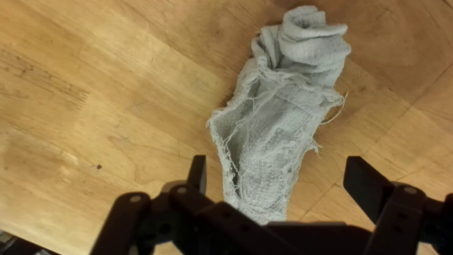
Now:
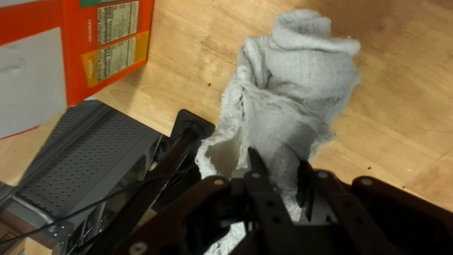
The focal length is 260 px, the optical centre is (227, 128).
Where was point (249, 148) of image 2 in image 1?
moved
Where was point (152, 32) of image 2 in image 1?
out of view
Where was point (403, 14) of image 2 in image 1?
[243, 16]
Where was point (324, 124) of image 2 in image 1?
moved
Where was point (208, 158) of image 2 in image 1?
moved
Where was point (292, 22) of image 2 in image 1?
moved
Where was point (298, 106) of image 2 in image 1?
moved
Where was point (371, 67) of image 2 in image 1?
[210, 88]
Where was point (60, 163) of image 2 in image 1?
out of view
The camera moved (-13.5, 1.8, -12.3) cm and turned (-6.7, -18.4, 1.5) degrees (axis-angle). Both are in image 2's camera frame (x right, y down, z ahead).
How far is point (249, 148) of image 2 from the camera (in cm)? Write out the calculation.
Same point in image 1: it moved, so can't triangulate
Estimated depth ≈ 16.1 cm
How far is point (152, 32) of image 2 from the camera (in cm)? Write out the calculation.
Same point in image 1: out of view, so can't triangulate
Estimated depth ≈ 41.8 cm
